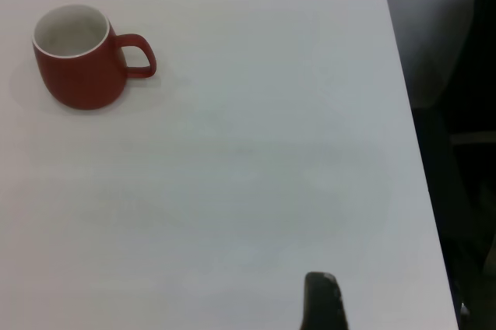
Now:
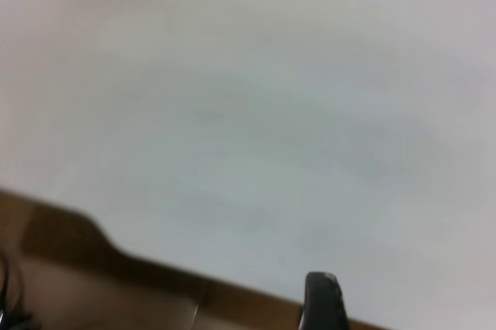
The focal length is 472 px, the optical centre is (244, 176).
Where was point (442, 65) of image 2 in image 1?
[300, 121]
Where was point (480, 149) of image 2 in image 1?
[350, 185]
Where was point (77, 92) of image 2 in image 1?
out of view
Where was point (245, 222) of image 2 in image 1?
[152, 305]
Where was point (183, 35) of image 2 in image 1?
[57, 139]
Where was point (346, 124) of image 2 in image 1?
[229, 188]
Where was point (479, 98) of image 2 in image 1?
[337, 142]
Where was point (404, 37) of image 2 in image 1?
[262, 104]
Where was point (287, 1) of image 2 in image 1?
[152, 91]
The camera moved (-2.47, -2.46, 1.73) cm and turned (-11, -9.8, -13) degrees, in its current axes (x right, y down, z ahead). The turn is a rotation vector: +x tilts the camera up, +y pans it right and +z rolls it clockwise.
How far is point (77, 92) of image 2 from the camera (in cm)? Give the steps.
In image 1: out of view, so can't triangulate
Estimated depth ≈ 49.9 cm
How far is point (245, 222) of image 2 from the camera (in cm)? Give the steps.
In image 1: (152, 305)
Lens distortion: small
With the camera's turn undone = (152, 305) rotated by (11, 9.8, 13) degrees = (220, 197)
Parallax in x = 220 - 245 = -25 px
Pixels from centre = 220 - 244 = -24 px
Depth = (focal length * move right - pixels from centre * move ahead) / parallax = (472 * (-2.47) - (-24) * 1.73) / (-25) = (-1165.84 - (-41.52)) / (-25) = -1124.32 / (-25) = 45.0 cm
